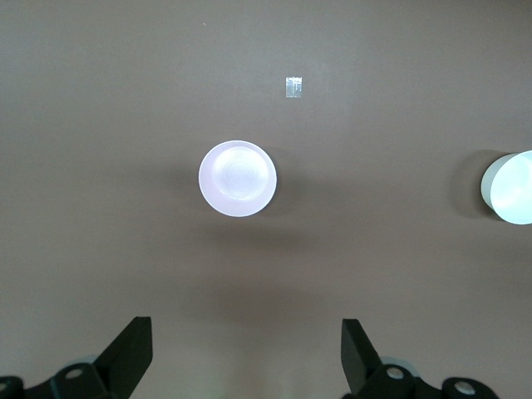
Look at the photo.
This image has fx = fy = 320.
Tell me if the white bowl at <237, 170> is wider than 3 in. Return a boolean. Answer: true
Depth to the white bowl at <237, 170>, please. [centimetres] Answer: approximately 53.3 cm
